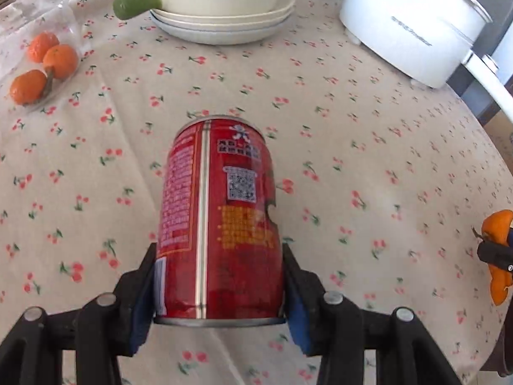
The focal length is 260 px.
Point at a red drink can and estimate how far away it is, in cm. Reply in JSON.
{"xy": [218, 265], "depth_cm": 7.8}
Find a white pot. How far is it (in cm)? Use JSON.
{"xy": [390, 10], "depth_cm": 21.5}
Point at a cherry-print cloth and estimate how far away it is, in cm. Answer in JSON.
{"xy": [388, 170], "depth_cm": 18.8}
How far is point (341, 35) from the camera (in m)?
0.307
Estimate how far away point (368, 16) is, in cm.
25.1
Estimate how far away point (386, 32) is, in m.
0.243
